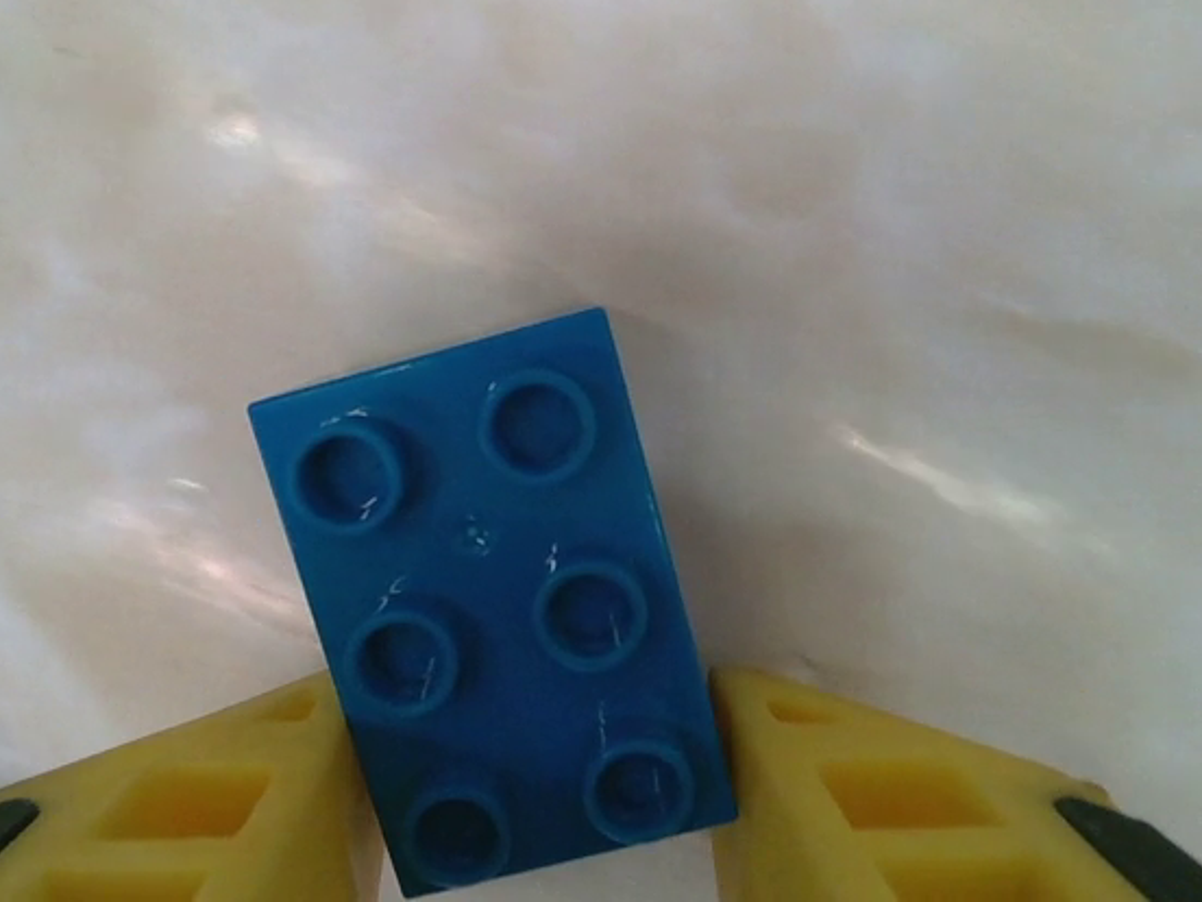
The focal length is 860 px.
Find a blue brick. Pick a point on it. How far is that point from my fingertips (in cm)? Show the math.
Where the fingertips would meet: pixel (546, 712), depth ≈ 9.3 cm
Blue brick: pixel (464, 497), depth ≈ 7.5 cm
Forward = object depth - fingertip depth = 7.5 - 9.3 = -1.8 cm
Right of the fingertips ≈ -0.7 cm
Down from the fingertips ≈ -2.6 cm
Straight-line distance = sqrt(forward^2 + right^2 + down^2) = sqrt((-1.8)^2 + (-0.7)^2 + (-2.6)^2) = 3.2 cm
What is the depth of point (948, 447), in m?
0.088
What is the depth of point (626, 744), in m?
0.075
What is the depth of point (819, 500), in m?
0.091
